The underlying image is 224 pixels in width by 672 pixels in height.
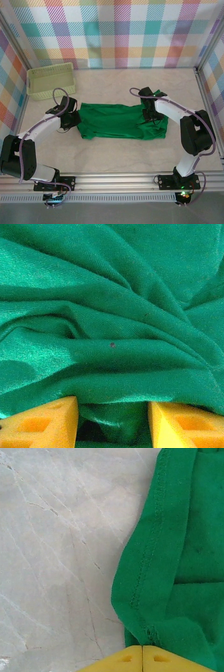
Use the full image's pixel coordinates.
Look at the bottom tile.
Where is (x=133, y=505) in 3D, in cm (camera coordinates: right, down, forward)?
(1.3, -3.3, 14.6)

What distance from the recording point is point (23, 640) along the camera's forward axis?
14.6 centimetres

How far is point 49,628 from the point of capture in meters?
0.146

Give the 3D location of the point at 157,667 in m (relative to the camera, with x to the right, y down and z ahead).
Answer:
(0.013, 0.032, 0.070)

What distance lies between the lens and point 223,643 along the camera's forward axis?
0.444ft

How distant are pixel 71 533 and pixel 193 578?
7.5cm

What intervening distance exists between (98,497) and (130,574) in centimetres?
5.1

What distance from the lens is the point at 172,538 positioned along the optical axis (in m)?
0.125

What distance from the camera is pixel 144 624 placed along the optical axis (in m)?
0.111

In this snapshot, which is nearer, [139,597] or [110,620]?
[139,597]

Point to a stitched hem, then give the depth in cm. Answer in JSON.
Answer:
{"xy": [150, 541], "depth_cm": 12.5}

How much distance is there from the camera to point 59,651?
0.148m

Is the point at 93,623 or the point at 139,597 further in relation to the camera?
the point at 93,623

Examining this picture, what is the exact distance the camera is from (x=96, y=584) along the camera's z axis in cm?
14.7

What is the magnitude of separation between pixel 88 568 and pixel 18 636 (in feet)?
0.183

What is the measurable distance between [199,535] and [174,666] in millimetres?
79

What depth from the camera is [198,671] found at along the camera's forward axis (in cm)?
6.7
